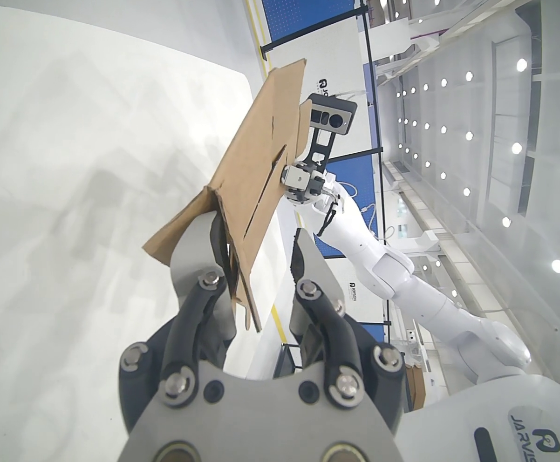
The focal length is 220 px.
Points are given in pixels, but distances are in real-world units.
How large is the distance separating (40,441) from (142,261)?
17.0cm

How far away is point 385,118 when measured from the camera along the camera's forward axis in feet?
19.435

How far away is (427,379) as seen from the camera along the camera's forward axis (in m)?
1.644

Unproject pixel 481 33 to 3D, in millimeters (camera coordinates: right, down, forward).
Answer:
(3359, -3271, 3480)

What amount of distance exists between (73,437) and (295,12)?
343.8cm

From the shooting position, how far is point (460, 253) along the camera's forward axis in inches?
188.67

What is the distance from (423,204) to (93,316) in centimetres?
688.4

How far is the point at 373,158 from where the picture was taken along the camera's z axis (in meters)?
2.878

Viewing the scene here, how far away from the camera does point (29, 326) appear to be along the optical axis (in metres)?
0.138

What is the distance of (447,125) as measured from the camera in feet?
15.866

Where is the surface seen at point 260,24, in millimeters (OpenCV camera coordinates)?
(-219, -2421, 2526)

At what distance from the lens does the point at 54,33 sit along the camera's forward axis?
0.163 m

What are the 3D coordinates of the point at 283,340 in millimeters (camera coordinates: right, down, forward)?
(42, 1121, 2264)

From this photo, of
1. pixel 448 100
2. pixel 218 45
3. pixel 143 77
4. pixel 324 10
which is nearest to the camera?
pixel 143 77

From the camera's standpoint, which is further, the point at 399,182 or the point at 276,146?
the point at 399,182

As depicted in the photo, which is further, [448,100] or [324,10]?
[448,100]

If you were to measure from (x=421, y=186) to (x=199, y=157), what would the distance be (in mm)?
6764

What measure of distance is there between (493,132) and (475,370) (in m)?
4.997

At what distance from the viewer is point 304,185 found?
26.6cm

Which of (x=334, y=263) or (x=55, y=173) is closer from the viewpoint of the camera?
(x=55, y=173)

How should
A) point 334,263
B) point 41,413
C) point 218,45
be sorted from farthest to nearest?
1. point 334,263
2. point 218,45
3. point 41,413

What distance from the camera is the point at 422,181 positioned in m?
5.934

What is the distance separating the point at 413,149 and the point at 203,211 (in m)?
7.222
